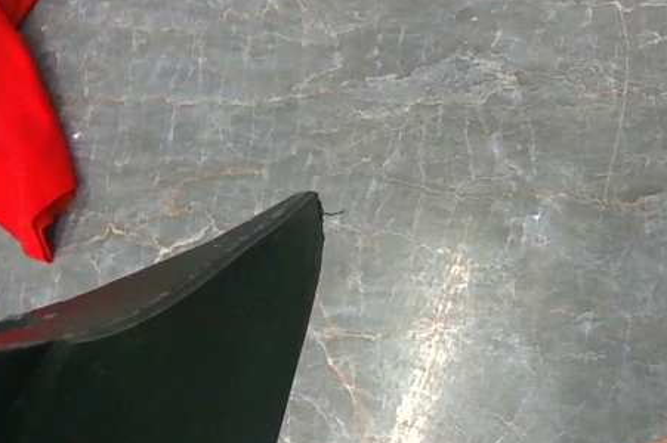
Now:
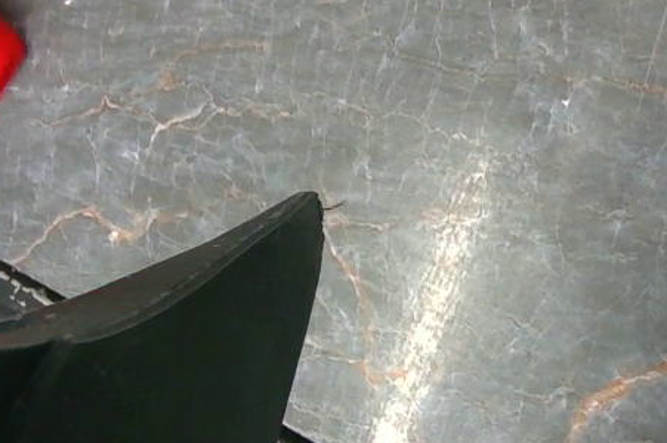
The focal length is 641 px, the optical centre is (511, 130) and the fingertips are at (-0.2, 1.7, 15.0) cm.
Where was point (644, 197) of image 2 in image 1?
[609, 299]
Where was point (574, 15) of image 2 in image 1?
[540, 139]
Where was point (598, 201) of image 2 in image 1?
[569, 305]
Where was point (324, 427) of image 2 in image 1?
out of view
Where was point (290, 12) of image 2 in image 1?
[286, 141]
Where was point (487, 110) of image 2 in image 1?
[467, 225]
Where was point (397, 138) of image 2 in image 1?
[386, 254]
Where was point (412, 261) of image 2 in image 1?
[404, 368]
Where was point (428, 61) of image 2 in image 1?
[412, 183]
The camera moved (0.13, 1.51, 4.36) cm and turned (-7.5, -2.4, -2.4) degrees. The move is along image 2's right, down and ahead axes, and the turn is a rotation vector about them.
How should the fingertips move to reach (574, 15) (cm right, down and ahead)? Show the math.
Same point in image 1: (540, 139)
Lens distortion: small
With the camera's turn undone = (540, 139) rotated by (7.5, 2.4, 2.4) degrees = (569, 56)
Shift in y = 56 − 15 = 41 px
Pixels from centre = 56 − 130 = -74 px
Depth = (focal length × move down − pixels from centre × move ahead) / shift = (641 × 1.51 − (-74) × 4.36) / 41 = (967.91 − (-322.64)) / 41 = 1290.55 / 41 = 31.5 cm
Right of the camera = (x − centre x) × depth / focal length = (574 − 511) × 31.5 / 641 = 3.1 cm
Down from the camera = (y − centre y) × depth / focal length = (15 − 130) × 31.5 / 641 = -5.7 cm
From the fingertips = (right, down, depth) − fingertips = (3.1, -5.7, 31.5) − (-0.2, 1.7, 15.0) = (3.3, -7.4, 16.5) cm
Between the fingers? no
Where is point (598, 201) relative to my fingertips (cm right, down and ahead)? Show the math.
Same point in image 1: (569, 305)
Lens distortion: small
With the camera's turn undone = (569, 305) rotated by (7.5, 2.4, 2.4) degrees = (589, 221)
Shift in y = 221 − 201 = 20 px
Pixels from centre = 221 − 130 = 91 px
Depth = (focal length × move down − pixels from centre × move ahead) / shift = (641 × 1.51 − 91 × 4.36) / 20 = (967.91 − 396.76) / 20 = 571.15 / 20 = 28.6 cm
Right of the camera = (x − centre x) × depth / focal length = (598 − 511) × 28.6 / 641 = 3.9 cm
Down from the camera = (y − centre y) × depth / focal length = (201 − 130) × 28.6 / 641 = 3.2 cm
From the fingertips = (right, down, depth) − fingertips = (3.9, 3.2, 28.6) − (-0.2, 1.7, 15.0) = (4.1, 1.5, 13.6) cm
Between the fingers? no
